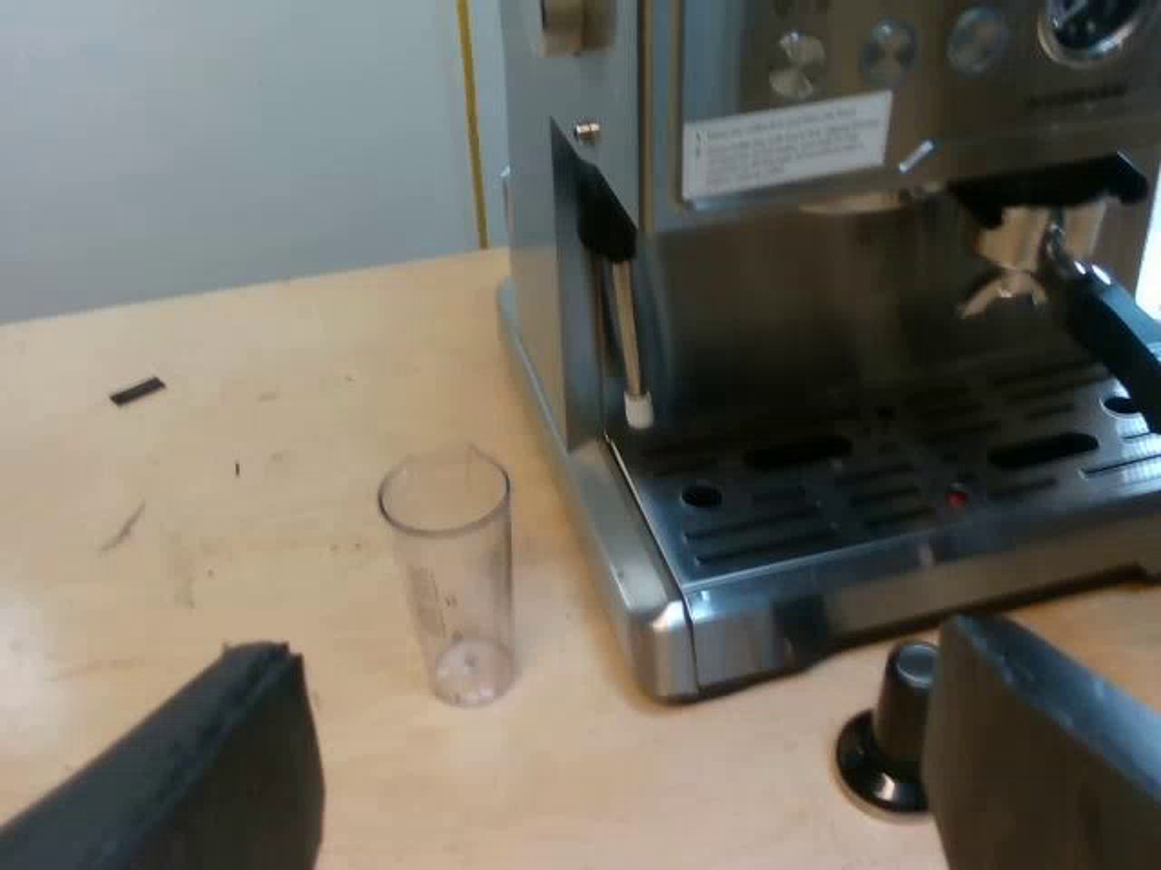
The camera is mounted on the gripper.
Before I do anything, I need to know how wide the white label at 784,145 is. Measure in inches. 1.0 inches
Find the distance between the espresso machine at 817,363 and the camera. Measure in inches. 21.7 inches
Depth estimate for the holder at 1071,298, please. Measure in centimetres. 44.4 centimetres
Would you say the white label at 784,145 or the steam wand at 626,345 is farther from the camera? the steam wand
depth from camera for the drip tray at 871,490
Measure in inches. 19.9 inches
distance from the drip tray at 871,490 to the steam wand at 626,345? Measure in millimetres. 131 millimetres
